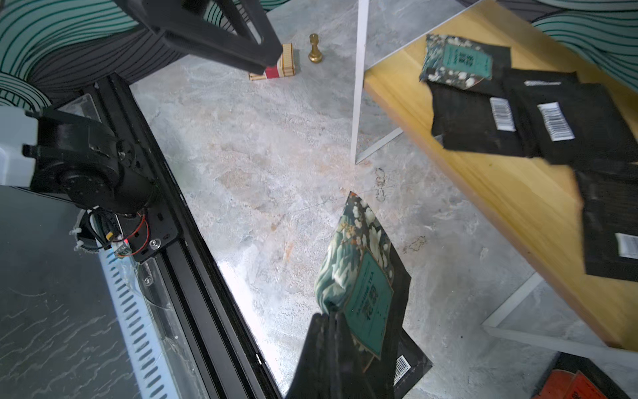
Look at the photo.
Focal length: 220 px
* **closer: the gold chess pawn near (315, 50) or the spot at pixel (466, 279):** the spot at pixel (466, 279)
* **viewer distance to the spot at pixel (433, 242):** 13 in
* **the spot at pixel (241, 219) camera distance:** 14 in
